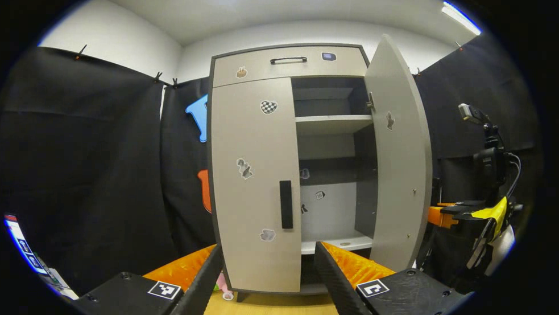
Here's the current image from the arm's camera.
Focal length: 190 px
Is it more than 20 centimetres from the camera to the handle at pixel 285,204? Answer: Yes.
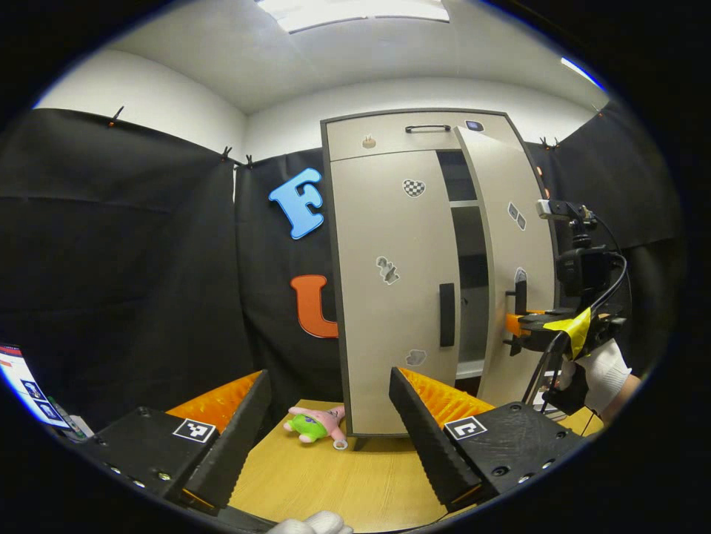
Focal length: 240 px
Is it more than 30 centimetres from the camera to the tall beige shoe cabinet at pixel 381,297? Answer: Yes.
